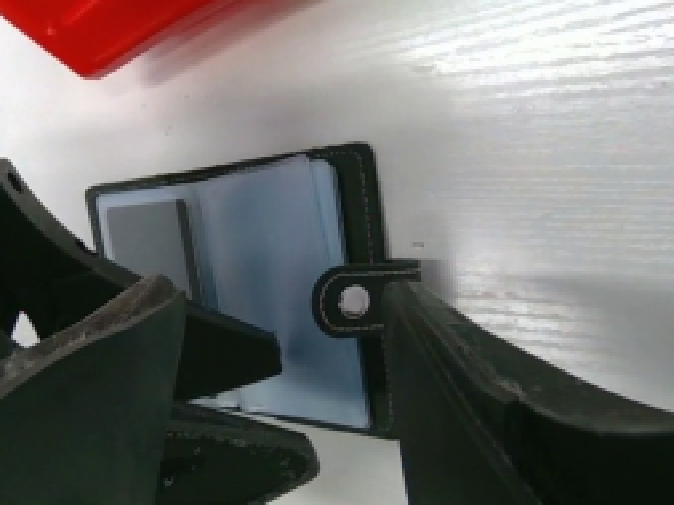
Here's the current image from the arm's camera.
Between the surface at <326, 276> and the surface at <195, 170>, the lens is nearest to the surface at <326, 276>.
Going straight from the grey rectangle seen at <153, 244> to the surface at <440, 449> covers 20 centimeters.
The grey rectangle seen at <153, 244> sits 27 centimeters from the camera.
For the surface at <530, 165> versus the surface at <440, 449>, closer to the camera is the surface at <440, 449>.
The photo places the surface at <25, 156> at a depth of 33 centimeters.
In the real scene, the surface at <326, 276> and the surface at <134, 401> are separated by 11 centimeters, point to point.
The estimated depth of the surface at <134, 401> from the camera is 11 centimeters.
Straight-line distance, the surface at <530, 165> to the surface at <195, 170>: 14 centimeters.
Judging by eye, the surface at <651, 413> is 8 centimeters from the camera.
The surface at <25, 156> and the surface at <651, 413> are 34 centimeters apart.
